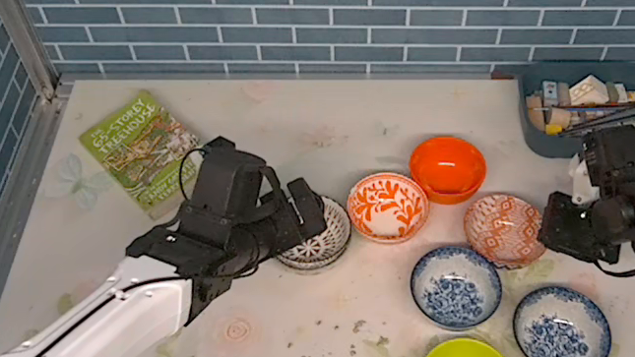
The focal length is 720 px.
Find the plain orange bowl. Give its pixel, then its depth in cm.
(446, 169), 108.0 cm
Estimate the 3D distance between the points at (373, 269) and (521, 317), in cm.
20.9
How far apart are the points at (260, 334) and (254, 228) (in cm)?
24.9
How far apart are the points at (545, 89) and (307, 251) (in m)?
0.476
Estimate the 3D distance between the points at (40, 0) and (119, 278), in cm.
73.1
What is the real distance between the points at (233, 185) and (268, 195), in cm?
12.1
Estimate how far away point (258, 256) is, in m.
0.758
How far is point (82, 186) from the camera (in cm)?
108.9
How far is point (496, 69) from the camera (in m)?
1.258
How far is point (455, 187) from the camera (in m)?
1.062
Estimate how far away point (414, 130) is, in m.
1.164
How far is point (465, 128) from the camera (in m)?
1.167
